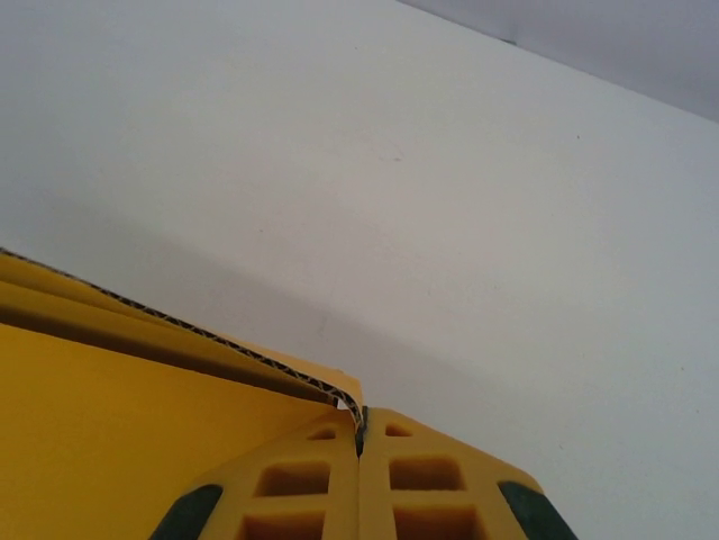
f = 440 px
[request] Which one is closer up, the spot at pixel (124, 131) or the spot at pixel (205, 61)?
[reply] the spot at pixel (124, 131)
[request] From where the camera is, is the spot at pixel (680, 174) the more distant one compared to the spot at pixel (448, 297)? Write 1 for yes and 0 for no.
[reply] 1
[request] The spot at pixel (633, 414) is how far from the camera in mm? No need to be exact. Spell it out.
[reply] two hundred thirty-three millimetres
[request] please estimate depth for the spot at pixel (469, 504)
Answer in mm. No need to be exact. Spell it out.
[reply] fifty-nine millimetres
[request] Estimate the camera's range to the spot at pixel (517, 287). Answer in mm. No need to be exact. Spell it out.
[reply] two hundred sixty-seven millimetres
